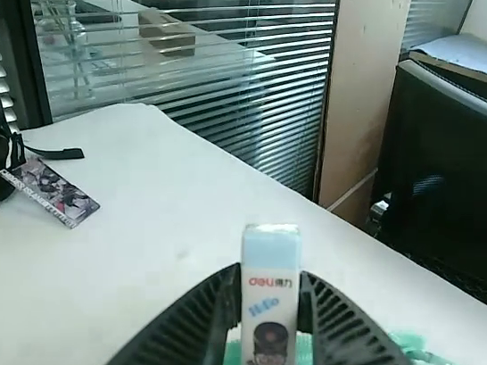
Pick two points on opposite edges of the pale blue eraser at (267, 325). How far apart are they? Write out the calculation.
Actual span ≈ 1.8 cm
Edge pixels: (241, 325), (296, 326)
Span in pixels = √((296 - 241)² + (326 - 325)²) = 55 px
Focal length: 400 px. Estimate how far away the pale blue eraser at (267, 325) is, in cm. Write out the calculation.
Depth = focal length × actual span / span in pixels = 400 × 1.8 / 55 = 13.1 cm
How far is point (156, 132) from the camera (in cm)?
66.1
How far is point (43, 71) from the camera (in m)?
0.625
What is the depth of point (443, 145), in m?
0.532
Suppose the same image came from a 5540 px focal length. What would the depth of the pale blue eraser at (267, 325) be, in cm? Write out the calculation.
Depth = focal length × actual span / span in pixels = 5540 × 1.8 / 55 = 181.3 cm
